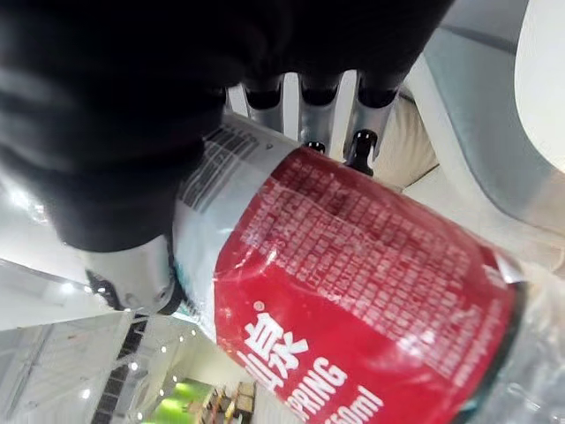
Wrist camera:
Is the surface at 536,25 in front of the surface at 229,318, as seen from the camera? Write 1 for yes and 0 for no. 0
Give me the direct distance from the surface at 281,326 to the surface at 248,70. 6.2 centimetres
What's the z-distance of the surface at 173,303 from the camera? 8.7 centimetres
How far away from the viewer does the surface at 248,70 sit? 6.0 centimetres
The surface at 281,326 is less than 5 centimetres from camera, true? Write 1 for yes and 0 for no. 0
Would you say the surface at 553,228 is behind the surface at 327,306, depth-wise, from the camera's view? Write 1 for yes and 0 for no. 1
